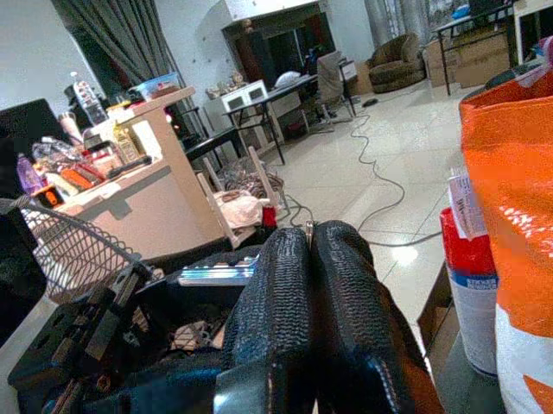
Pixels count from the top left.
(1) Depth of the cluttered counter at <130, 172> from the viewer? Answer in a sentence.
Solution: The cluttered counter at <130, 172> sits 119.9 cm from the camera.
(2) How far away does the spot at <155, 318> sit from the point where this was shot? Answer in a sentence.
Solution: The range from the camera to the spot at <155, 318> is 15.4 cm.
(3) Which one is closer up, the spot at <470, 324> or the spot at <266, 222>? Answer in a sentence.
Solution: Between the spot at <470, 324> and the spot at <266, 222>, the one more in the foreground is the spot at <470, 324>.
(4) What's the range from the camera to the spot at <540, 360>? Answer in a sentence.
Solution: The picture puts the spot at <540, 360> at a depth of 20.3 cm.
